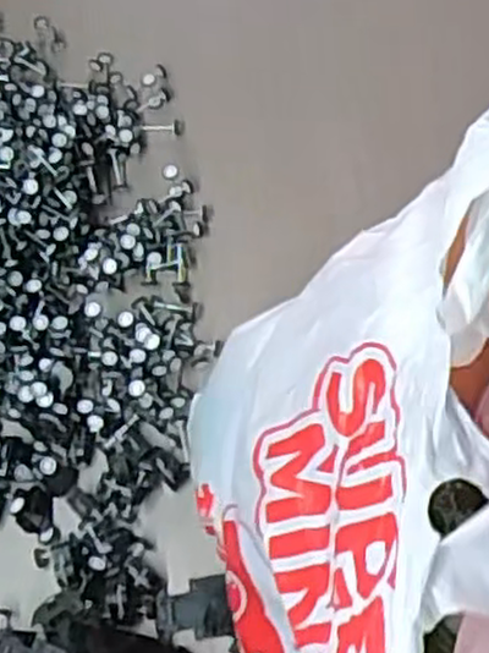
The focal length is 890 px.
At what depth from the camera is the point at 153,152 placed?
59.4 centimetres

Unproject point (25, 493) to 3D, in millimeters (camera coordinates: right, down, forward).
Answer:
(-122, 91, 510)

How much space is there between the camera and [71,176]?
1.837 ft

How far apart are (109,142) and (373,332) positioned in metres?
0.315

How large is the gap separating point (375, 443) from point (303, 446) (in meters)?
0.043

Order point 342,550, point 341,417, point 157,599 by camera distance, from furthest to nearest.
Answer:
point 157,599
point 341,417
point 342,550

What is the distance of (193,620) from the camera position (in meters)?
0.492

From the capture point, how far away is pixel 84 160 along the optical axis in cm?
56.8

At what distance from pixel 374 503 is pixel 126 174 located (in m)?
0.355

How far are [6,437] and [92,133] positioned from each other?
202 millimetres

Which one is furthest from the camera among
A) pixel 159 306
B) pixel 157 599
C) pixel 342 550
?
pixel 159 306

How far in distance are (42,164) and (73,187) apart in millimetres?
27

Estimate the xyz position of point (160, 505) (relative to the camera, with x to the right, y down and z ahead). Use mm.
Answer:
(-47, 99, 513)

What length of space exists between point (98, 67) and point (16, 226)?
0.507 feet

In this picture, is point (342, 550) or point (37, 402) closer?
point (342, 550)

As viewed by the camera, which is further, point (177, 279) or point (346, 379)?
point (177, 279)

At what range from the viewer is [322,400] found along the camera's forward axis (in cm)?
34.0

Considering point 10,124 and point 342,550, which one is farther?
point 10,124

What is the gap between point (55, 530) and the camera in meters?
0.508

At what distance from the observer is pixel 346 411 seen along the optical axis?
13.04 inches

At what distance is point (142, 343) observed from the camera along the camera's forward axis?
0.514 metres

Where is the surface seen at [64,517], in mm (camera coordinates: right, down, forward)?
(-99, 104, 508)

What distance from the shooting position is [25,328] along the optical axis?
51.7 cm
